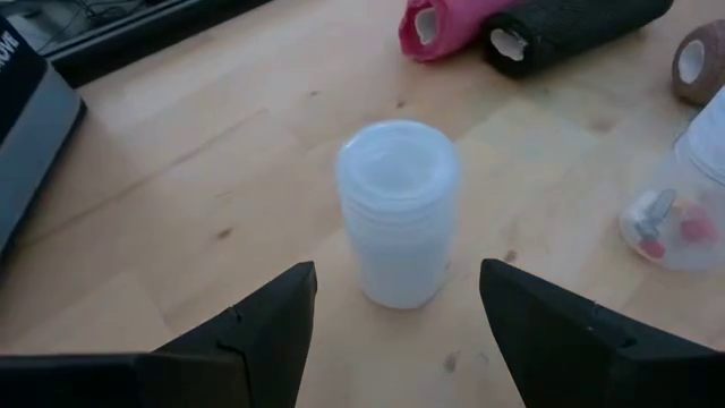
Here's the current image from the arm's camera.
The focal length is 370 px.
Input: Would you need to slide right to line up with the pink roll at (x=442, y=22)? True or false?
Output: True
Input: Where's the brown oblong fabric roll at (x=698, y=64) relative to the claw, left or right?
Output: That's right.
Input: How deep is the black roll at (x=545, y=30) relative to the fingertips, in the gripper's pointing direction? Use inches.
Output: 4.4 inches from the fingertips.
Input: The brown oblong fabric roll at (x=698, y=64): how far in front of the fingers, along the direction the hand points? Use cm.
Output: Roughly 9.0 centimeters.
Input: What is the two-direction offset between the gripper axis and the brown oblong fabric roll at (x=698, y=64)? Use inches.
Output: The gripper should go 5.8 inches to the right and 2.4 inches up.
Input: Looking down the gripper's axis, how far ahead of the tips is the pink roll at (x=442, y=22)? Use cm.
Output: Looks like 11.8 centimeters.
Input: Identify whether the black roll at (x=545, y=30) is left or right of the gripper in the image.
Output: I'd say right.
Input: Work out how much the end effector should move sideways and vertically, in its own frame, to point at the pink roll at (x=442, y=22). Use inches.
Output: To line the gripper up with the pink roll at (x=442, y=22) in its own frame, it should move 1.2 inches to the right and 3.2 inches up.
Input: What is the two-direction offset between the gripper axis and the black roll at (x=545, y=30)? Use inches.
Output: To line the gripper up with the black roll at (x=545, y=30) in its own frame, it should move 3.3 inches to the right and 3.1 inches up.
